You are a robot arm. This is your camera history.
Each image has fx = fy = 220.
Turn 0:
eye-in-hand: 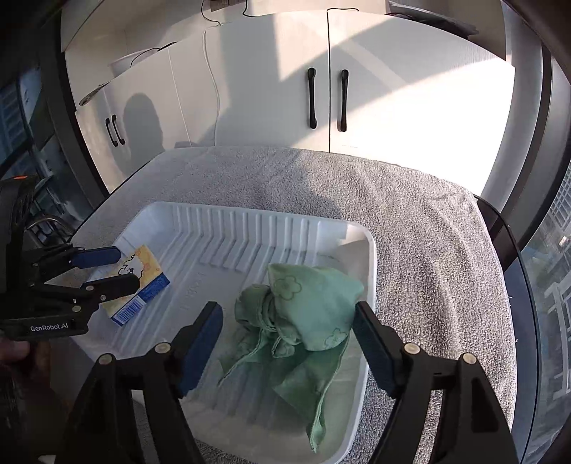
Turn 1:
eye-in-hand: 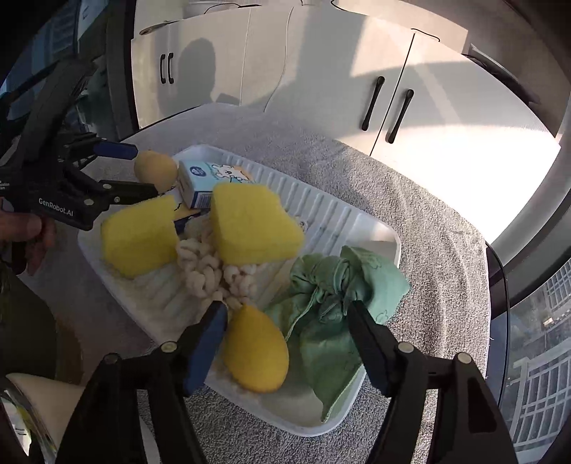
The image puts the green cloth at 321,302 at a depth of 14.0 centimetres.
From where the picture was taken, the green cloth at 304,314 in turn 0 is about 9.7 centimetres away.
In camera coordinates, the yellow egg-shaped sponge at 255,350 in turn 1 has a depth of 10.9 centimetres.
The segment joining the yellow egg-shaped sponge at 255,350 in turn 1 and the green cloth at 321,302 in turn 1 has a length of 5.4 centimetres.
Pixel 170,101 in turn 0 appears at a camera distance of 42.7 centimetres.
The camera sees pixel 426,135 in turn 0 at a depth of 32.0 centimetres.
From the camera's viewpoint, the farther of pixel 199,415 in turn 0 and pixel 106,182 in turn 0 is pixel 106,182 in turn 0.
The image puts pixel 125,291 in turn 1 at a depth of 12.9 centimetres.
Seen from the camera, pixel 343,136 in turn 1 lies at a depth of 43.6 centimetres.
